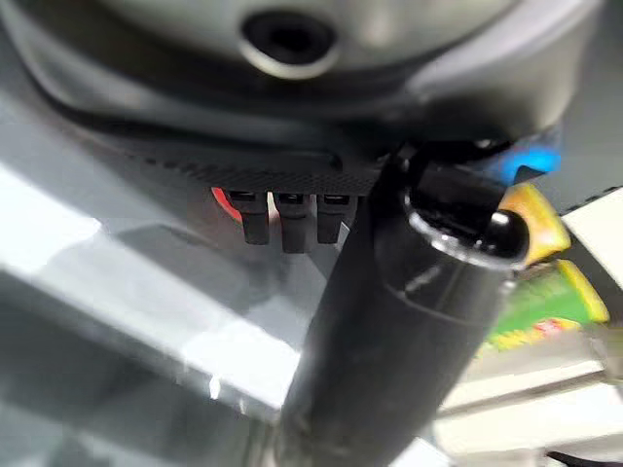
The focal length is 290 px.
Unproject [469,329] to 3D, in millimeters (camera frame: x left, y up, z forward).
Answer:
(-31, -18, 63)

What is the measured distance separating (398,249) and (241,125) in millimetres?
39

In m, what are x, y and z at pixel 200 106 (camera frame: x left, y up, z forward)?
(0.022, 0.024, 0.052)

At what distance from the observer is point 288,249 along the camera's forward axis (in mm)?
159

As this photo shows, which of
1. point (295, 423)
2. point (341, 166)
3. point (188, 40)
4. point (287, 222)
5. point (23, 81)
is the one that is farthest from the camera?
point (23, 81)

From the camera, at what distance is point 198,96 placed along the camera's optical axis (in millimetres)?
51

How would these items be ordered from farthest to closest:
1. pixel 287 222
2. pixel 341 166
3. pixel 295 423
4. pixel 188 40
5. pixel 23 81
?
pixel 23 81
pixel 287 222
pixel 295 423
pixel 341 166
pixel 188 40

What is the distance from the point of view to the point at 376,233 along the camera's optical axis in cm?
6.4

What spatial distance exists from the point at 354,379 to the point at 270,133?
60mm

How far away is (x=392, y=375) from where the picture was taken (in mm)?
69

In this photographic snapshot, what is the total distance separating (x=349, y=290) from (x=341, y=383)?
0.081 ft

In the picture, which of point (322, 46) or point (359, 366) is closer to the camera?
point (322, 46)

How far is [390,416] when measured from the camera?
74mm

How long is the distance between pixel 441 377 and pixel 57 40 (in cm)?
9.4

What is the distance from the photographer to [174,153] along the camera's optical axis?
6.0 centimetres

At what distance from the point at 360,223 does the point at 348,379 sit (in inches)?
1.54

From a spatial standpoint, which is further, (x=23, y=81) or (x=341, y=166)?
(x=23, y=81)

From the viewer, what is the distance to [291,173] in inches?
2.68

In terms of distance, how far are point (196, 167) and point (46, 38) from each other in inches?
1.17

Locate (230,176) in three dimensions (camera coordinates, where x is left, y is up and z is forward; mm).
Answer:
(23, 17, 72)

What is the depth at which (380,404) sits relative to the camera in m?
0.073

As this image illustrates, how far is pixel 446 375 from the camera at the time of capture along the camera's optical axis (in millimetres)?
68

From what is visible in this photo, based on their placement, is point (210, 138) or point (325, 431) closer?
point (210, 138)
